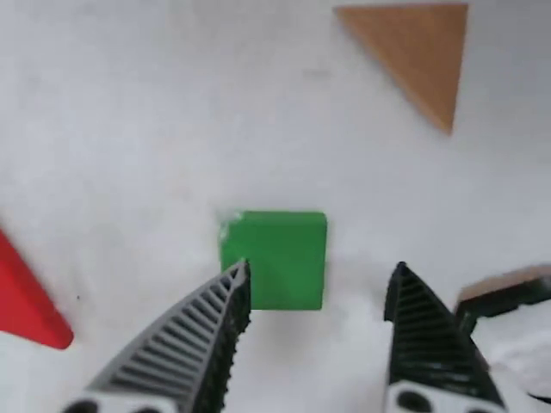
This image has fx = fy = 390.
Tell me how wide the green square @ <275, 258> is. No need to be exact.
Approx. 4 centimetres
